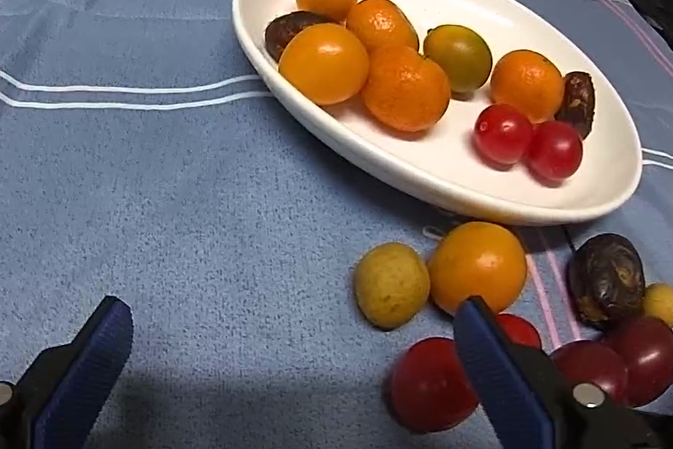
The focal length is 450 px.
To reach the green-yellow fruit @ <390, 281>, which is stationary, would the white plate @ <613, 159> move closer to the camera or farther from the camera?
Closer
How should the small yellow fruit @ <662, 301> be displaced, using the camera's left/right, up/down and forward/back directions, so that it sits where the green-yellow fruit @ <390, 281> is? Report lengths in m.
Left by 0.139 m, up by 0.022 m and back by 0.007 m
To get the white plate @ <613, 159> over to the green-yellow fruit @ <390, 281>, would it have to go right or left in the image?
Left
vertically in the picture, does the green-yellow fruit @ <390, 281> go down or up to reach the white plate @ <613, 159>?
Up
I'm curious, is the green-yellow fruit @ <390, 281> narrower than 0.01 m? Write 1 for yes and 0 for no.
0
